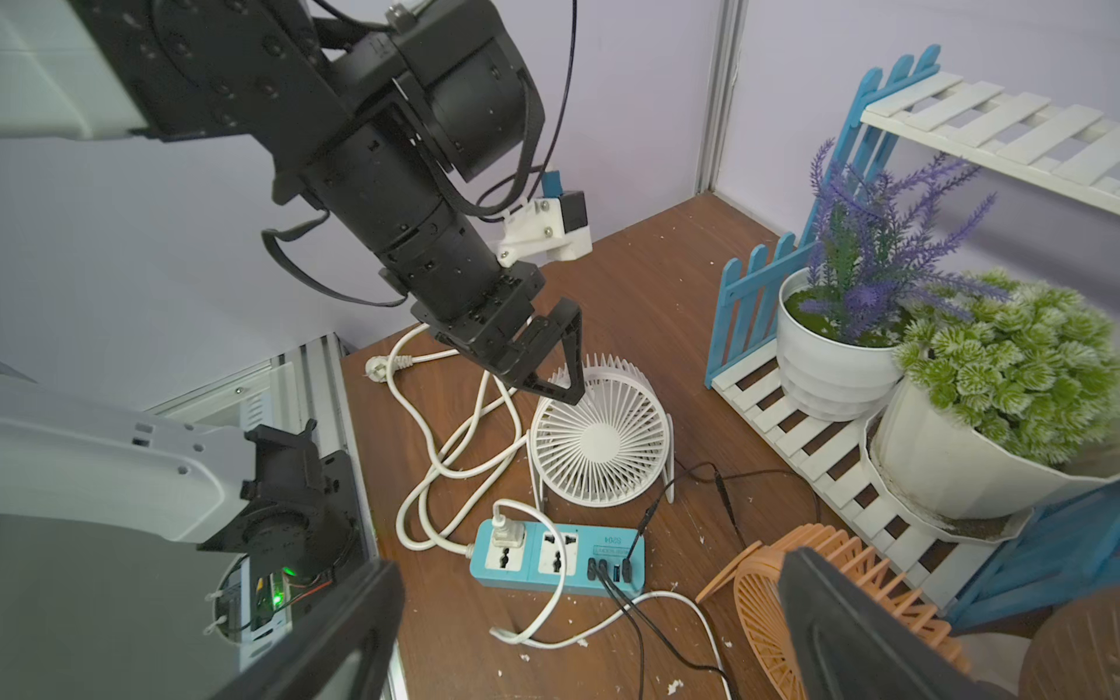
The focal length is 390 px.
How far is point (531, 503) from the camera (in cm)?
42.0
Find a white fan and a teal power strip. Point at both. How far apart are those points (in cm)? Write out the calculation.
White fan: pixel (601, 443), depth ~ 37.2 cm
Teal power strip: pixel (522, 567), depth ~ 35.4 cm
Offset across the image ~ 12.4 cm
Depth offset = 37.2 - 35.4 = 1.8 cm
Total distance = sqrt(offset across the image**2 + depth offset**2) = sqrt(12.4**2 + 1.8**2) = 12.5 cm
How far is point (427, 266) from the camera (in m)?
0.237
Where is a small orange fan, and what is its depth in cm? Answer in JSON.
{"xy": [752, 570], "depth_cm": 28.1}
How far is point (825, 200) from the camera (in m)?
0.331
